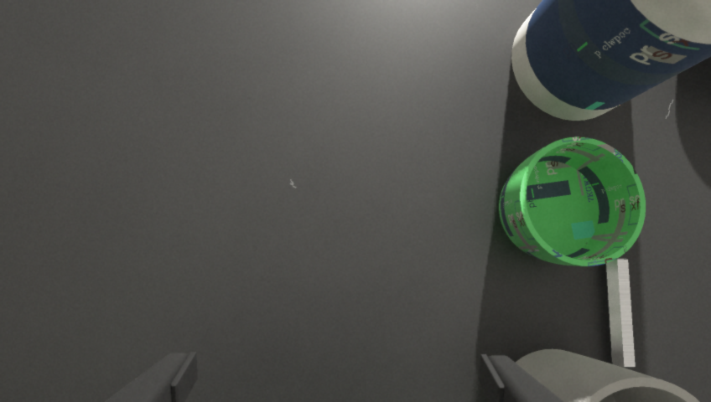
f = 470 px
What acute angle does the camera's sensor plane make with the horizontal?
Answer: 9 degrees
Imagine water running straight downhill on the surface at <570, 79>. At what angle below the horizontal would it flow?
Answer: 90 degrees
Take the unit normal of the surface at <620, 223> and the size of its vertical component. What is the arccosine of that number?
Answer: 87 degrees
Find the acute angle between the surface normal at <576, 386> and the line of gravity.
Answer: 90 degrees
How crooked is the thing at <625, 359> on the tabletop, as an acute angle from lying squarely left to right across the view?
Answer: 89 degrees
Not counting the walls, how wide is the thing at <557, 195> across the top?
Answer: 1.8in
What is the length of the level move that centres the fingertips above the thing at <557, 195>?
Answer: 4.3in
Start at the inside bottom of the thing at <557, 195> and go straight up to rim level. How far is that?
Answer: 0.9in
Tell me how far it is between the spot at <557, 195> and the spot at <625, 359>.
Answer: 2.9in
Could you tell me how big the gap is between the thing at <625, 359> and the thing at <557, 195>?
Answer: 0.4in
